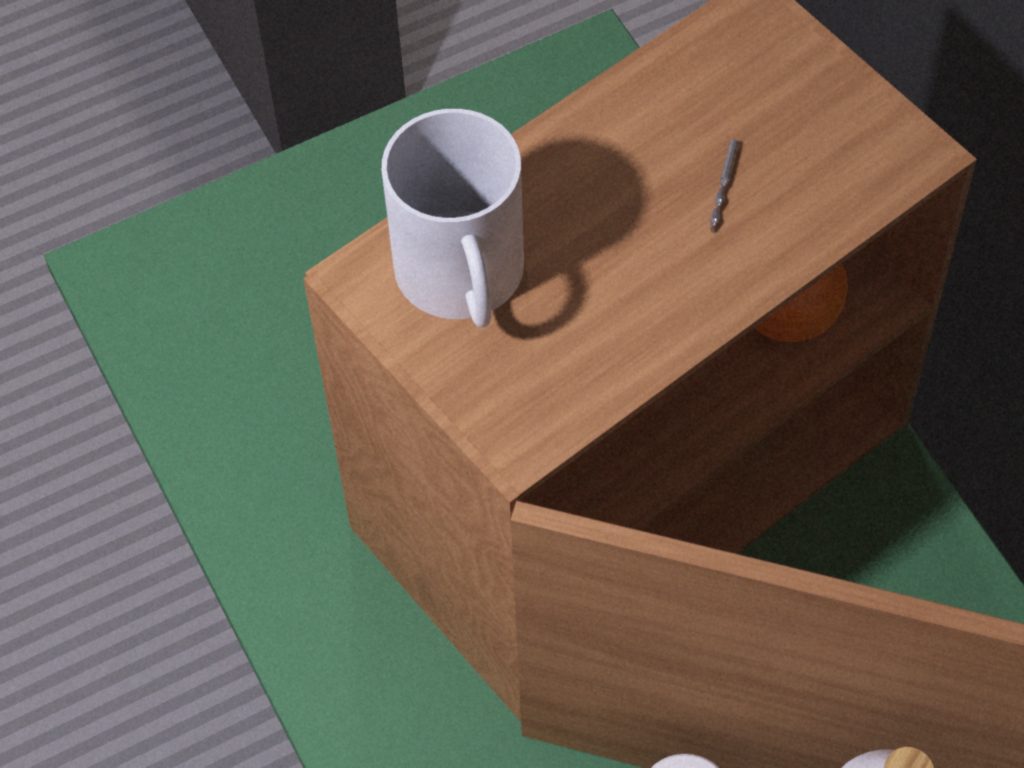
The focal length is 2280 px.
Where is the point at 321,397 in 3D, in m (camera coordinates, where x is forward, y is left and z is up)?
(1.874, 0.157, -0.011)

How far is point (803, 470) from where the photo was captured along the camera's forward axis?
1.820 meters

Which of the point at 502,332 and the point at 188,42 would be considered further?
the point at 188,42

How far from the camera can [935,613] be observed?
136.8 cm

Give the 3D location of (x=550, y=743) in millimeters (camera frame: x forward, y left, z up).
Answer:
(1717, -29, -271)

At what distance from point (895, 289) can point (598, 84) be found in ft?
0.951

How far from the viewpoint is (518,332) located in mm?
1475

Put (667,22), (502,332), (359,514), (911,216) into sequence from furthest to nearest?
(667,22)
(359,514)
(911,216)
(502,332)

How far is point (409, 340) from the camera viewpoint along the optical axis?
4.834ft

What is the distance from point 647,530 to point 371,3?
1.119 m

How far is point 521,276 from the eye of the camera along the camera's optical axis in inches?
58.79

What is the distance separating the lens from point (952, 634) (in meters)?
1.371

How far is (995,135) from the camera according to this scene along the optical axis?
1.904 m

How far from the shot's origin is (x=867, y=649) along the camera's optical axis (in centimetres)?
142.2

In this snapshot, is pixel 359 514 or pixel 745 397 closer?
pixel 745 397

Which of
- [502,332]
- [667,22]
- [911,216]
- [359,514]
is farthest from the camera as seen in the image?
[667,22]

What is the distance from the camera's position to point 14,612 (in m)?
2.599

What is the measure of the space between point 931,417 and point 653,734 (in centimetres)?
75.6

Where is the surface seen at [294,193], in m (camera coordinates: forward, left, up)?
(1.978, 0.189, 0.165)

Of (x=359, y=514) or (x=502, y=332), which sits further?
(x=359, y=514)

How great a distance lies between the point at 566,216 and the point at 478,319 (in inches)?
5.35

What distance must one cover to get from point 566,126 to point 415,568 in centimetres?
36.9

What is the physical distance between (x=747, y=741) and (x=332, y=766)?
0.322 meters
